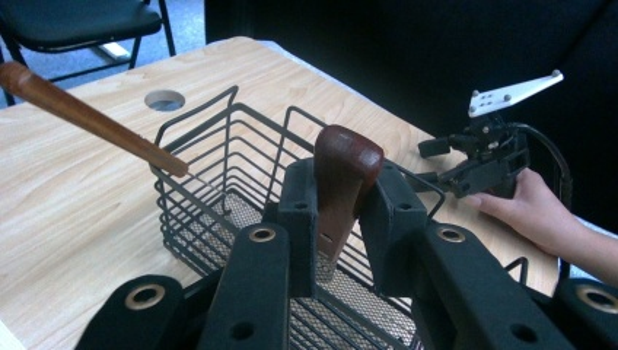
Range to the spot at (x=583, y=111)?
988 millimeters.

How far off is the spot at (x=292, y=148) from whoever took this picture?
416 millimeters.

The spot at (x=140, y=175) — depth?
325 millimeters.

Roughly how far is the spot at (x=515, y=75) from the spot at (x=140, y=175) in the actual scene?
1177 millimeters.

